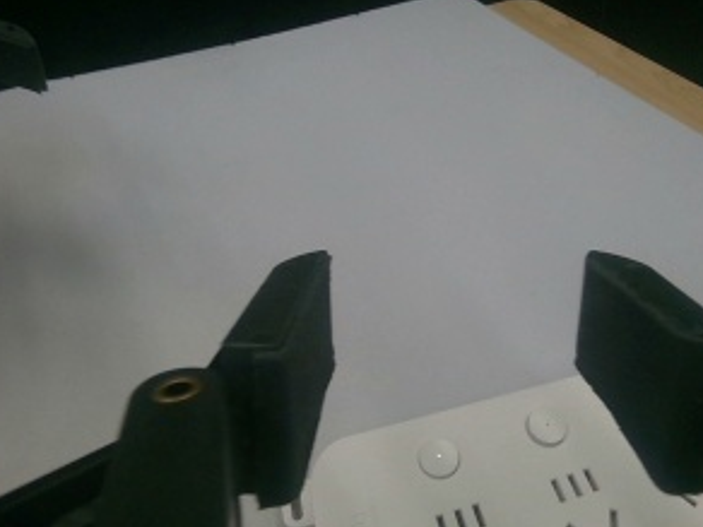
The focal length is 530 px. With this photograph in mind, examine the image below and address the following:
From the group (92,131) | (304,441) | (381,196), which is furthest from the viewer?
(92,131)

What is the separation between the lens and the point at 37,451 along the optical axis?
0.228 meters

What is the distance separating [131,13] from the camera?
1.596 ft

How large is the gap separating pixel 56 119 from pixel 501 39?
0.379m

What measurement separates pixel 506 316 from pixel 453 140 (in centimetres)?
15.6

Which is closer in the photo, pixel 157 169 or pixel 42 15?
pixel 157 169

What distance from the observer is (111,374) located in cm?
25.1

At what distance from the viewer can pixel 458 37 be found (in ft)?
1.584

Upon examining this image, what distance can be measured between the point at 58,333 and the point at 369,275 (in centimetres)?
15.5

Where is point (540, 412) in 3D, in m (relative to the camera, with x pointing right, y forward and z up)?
(0.072, 0.194, -0.057)

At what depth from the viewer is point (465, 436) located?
7.50 inches

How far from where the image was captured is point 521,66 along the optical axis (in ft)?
1.455

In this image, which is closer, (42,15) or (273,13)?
(42,15)

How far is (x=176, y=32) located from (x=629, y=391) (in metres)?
0.531

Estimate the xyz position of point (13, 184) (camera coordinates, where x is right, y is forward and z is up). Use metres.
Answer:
(-0.210, 0.346, 0.050)

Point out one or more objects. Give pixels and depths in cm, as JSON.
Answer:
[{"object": "strip", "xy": [516, 480], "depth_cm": 17.9}]

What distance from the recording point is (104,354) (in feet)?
0.848

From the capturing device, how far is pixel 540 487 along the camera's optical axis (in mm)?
177
